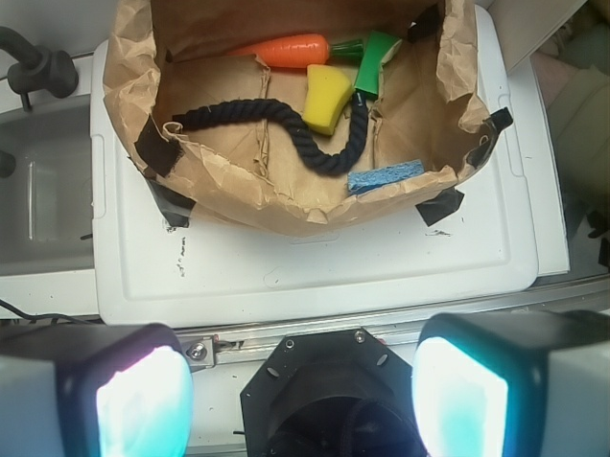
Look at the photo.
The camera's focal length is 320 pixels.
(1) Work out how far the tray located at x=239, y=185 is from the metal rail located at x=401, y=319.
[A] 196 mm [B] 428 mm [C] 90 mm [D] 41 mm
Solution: A
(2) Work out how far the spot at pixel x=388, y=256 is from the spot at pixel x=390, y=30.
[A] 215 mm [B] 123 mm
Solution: A
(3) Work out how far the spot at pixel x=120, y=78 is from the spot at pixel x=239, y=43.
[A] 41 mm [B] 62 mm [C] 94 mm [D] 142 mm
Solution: D
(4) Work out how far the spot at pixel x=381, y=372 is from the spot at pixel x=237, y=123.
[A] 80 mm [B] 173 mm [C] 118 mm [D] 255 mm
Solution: D
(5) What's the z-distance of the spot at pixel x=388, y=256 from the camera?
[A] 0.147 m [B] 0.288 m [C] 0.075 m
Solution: B
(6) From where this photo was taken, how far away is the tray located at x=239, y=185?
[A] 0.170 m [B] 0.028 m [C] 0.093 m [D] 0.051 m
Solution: A
